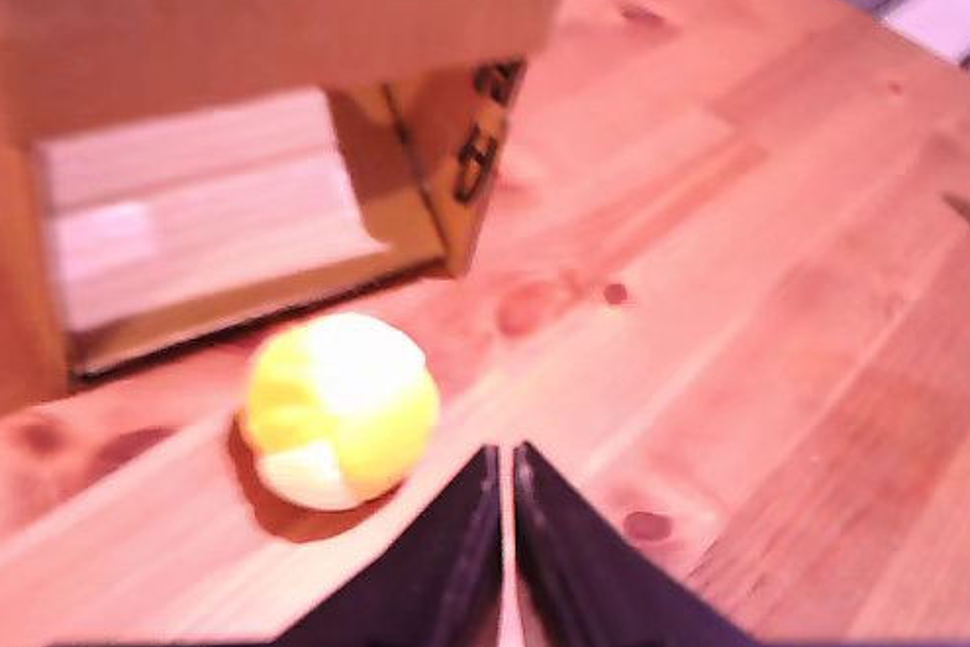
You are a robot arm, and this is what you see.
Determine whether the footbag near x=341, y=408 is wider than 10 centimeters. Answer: No
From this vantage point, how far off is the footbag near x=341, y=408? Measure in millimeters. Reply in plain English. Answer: In this image, the depth of the footbag near x=341, y=408 is roughly 245 millimeters.
